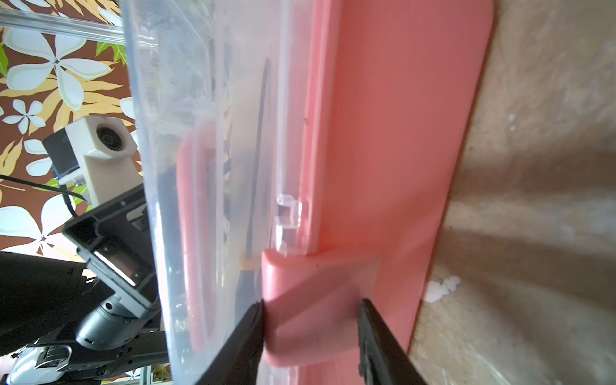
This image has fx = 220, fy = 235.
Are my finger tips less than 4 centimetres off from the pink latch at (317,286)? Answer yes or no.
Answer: Yes
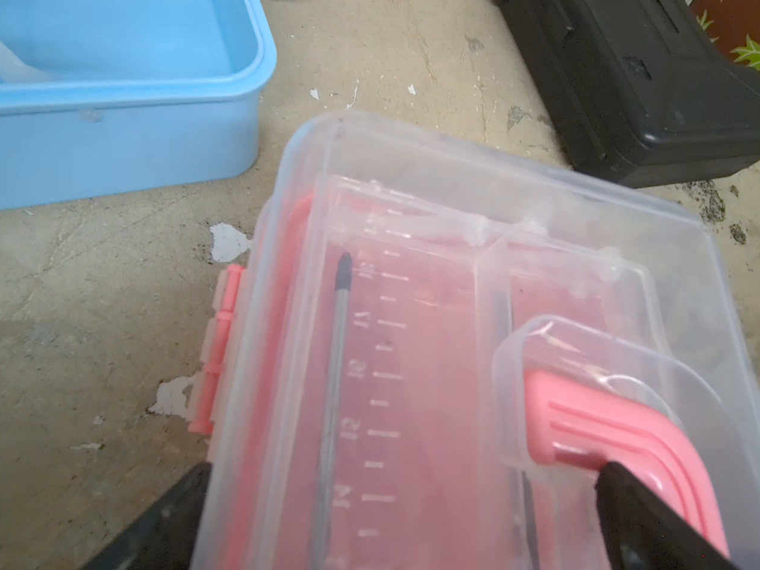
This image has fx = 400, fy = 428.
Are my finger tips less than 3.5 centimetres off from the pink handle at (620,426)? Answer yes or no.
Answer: No
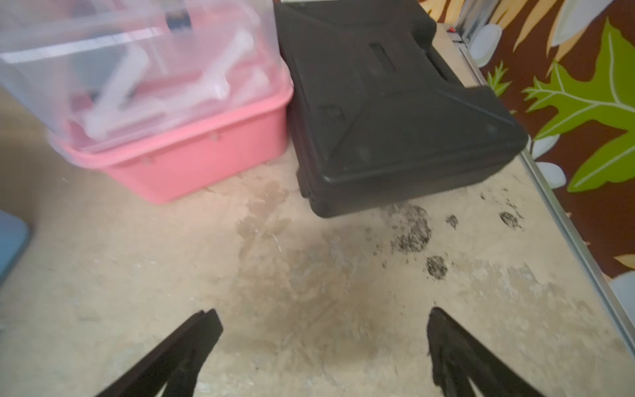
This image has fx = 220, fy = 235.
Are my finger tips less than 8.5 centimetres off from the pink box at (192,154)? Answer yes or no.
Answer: No
